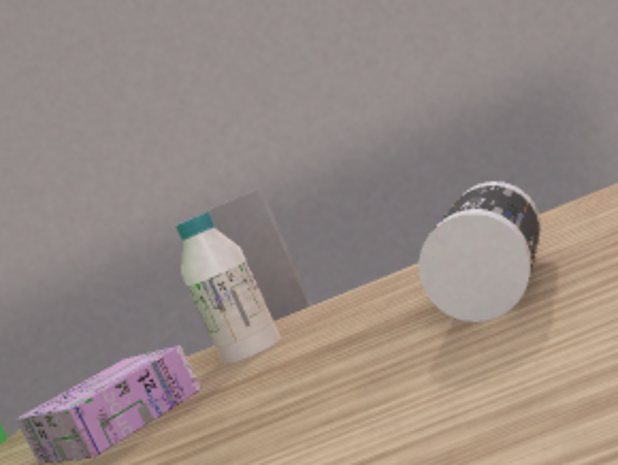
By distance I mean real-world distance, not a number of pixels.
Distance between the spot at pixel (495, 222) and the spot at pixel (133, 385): 29 centimeters
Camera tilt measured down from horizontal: 4 deg
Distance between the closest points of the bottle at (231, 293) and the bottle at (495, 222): 18 centimeters
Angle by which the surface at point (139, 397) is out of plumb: 0 deg
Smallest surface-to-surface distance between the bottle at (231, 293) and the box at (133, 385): 5 centimeters
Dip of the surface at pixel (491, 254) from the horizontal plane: 90 deg
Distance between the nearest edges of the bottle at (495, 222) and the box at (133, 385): 21 centimeters
